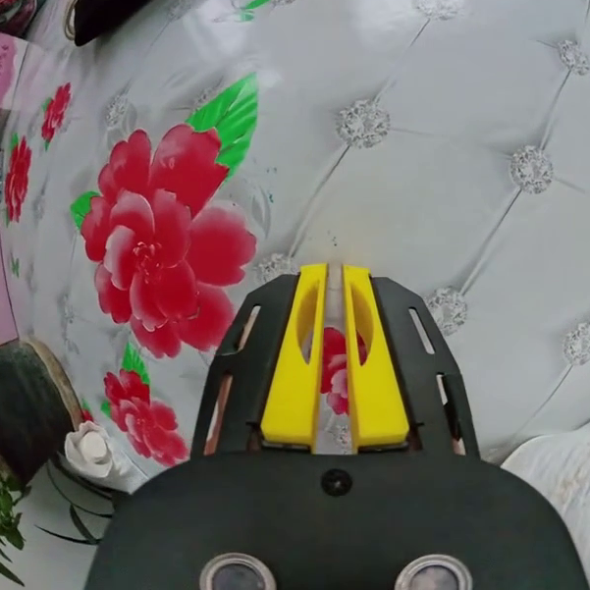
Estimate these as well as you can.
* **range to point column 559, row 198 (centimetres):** 10.6
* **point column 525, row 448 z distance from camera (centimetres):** 14.0
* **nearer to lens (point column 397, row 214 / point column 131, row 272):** point column 397, row 214
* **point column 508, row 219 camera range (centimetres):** 12.1
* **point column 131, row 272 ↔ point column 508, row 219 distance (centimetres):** 27.2
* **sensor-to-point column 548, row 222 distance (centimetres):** 11.2
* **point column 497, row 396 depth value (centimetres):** 14.5
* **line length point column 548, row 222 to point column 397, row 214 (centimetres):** 9.5
